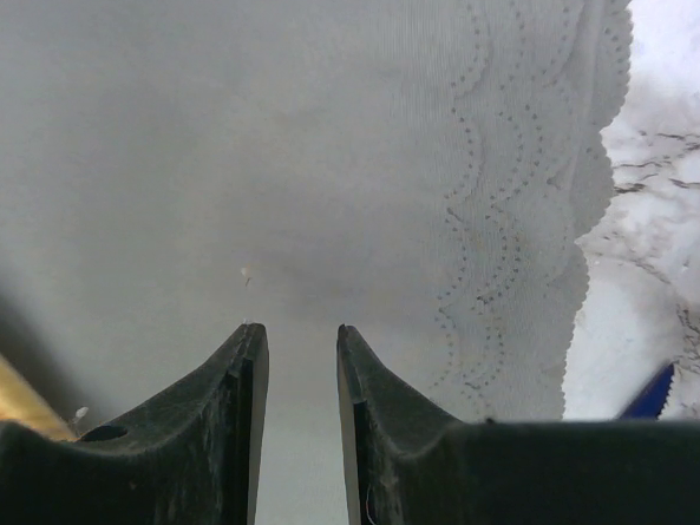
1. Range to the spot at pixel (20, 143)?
The depth is 15.2cm.
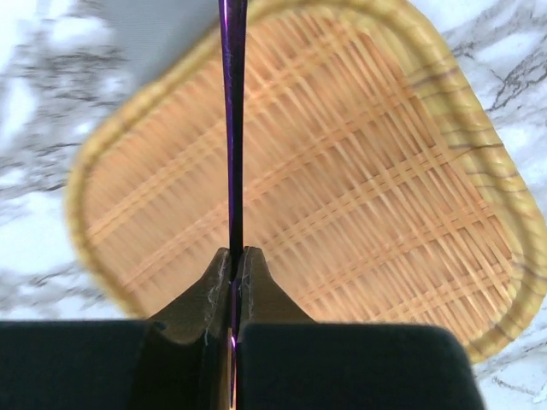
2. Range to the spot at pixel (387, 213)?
The depth is 17.8cm.
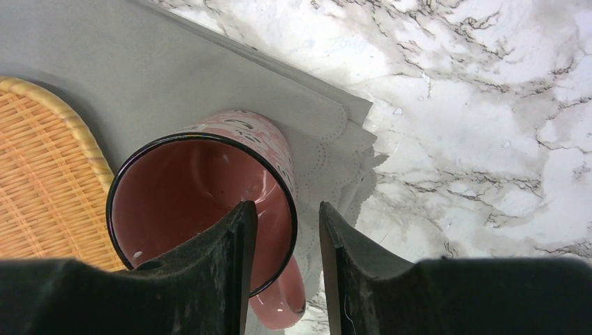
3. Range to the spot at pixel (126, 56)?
The depth is 22.6cm.
